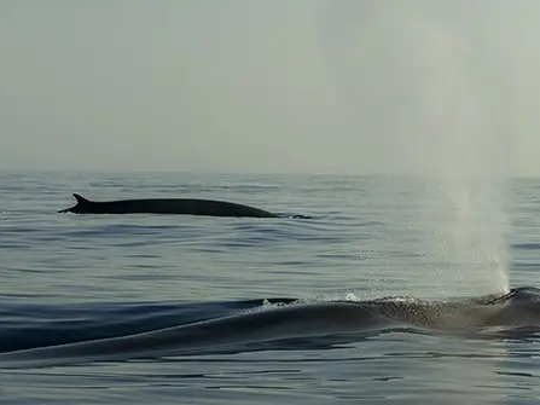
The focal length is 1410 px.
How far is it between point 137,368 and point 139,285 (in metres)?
7.07

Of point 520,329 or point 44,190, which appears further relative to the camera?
point 44,190

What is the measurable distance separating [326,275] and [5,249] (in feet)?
19.8

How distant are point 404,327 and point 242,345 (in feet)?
5.19

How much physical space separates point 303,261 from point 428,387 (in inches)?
455

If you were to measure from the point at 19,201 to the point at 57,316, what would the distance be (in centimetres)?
3201

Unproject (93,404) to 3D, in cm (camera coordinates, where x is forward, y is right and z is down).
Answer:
(738, -92, 105)

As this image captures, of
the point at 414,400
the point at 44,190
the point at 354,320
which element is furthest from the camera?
the point at 44,190

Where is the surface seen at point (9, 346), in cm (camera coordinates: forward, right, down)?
(1111, -203, 112)

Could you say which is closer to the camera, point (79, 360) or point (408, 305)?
point (79, 360)

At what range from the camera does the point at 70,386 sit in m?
8.05

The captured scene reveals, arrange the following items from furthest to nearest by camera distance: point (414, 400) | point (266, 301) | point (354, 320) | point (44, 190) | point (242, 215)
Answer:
point (44, 190) → point (242, 215) → point (266, 301) → point (354, 320) → point (414, 400)

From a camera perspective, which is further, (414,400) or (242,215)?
(242,215)

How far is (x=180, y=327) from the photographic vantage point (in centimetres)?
1032

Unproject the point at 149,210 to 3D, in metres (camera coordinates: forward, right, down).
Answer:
(31.38, -2.66, 0.19)

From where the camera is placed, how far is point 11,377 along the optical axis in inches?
332

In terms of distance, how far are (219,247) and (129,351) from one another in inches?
500

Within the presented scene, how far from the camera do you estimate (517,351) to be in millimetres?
9915

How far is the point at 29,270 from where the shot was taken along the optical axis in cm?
1791

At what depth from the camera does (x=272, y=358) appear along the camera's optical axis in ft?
30.8

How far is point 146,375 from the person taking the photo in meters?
8.55

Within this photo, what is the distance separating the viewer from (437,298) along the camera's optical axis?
41.4 feet

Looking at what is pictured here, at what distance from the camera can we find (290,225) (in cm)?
2881
